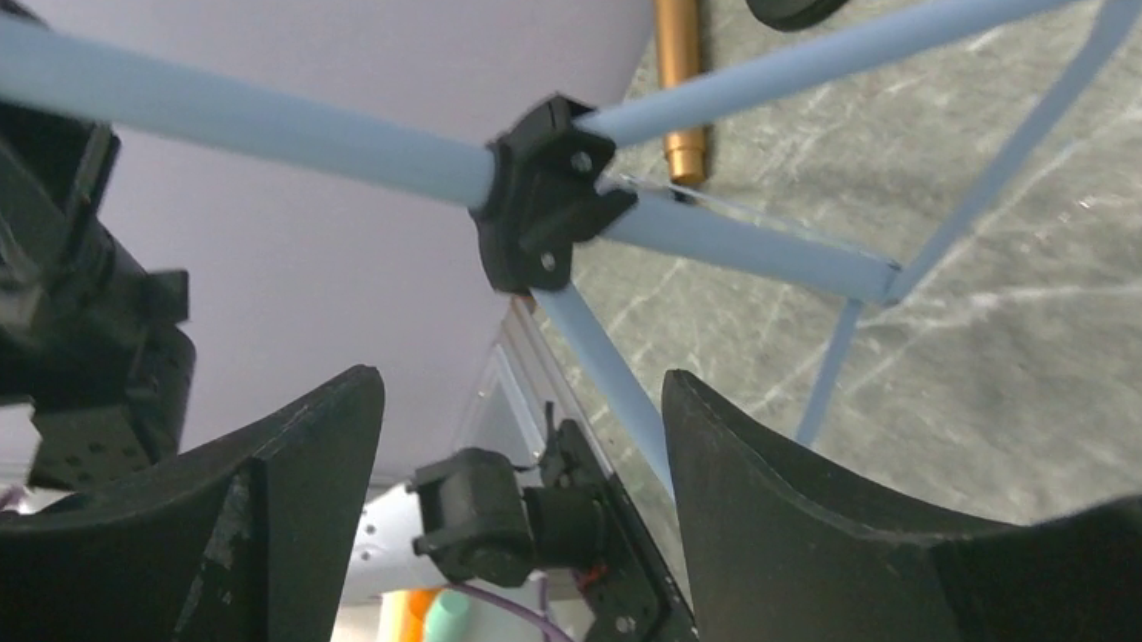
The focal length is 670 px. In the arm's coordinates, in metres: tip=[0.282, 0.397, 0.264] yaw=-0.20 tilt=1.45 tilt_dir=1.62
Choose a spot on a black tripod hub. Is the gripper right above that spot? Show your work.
Black tripod hub: pixel (543, 189)
Where the gripper would land: (1110, 465)
Error right in the picture ≈ -0.021 m
Error up in the picture ≈ 0.066 m
Picture right, in the arm's axes = (cos(yaw), sin(yaw)) = (cos(-0.20), sin(-0.20)) = (0.980, -0.199)
Picture up, in the arm's axes = (-sin(yaw), cos(yaw)) = (0.199, 0.980)
Move = error right × picture right + error up × picture up = -0.021 × (0.980, -0.199) + 0.066 × (0.199, 0.980) = (-0.007, 0.069) m
Goal = tip + move = (0.282, 0.397) + (-0.007, 0.069) = (0.275, 0.466) m
Distance to move = √((-0.007)² + 0.069²) = 0.069 m
Lined up (within 0.02 m)? 0.069 ≥ 0.02, so no
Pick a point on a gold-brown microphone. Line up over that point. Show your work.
Gold-brown microphone: pixel (678, 36)
Where the gripper would land: (1110, 465)
Error right in the picture ≈ -0.168 m
Error up in the picture ≈ 0.349 m
Picture right, in the arm's axes = (cos(yaw), sin(yaw)) = (cos(-0.20), sin(-0.20)) = (0.980, -0.199)
Picture up, in the arm's axes = (-sin(yaw), cos(yaw)) = (0.199, 0.980)
Move = error right × picture right + error up × picture up = -0.168 × (0.980, -0.199) + 0.349 × (0.199, 0.980) = (-0.095, 0.375) m
Goal = tip + move = (0.282, 0.397) + (-0.095, 0.375) = (0.187, 0.772) m
Distance to move = √((-0.095)² + 0.375²) = 0.387 m
Lined up to begin with (within 0.02 m)? 0.387 ≥ 0.02, so no
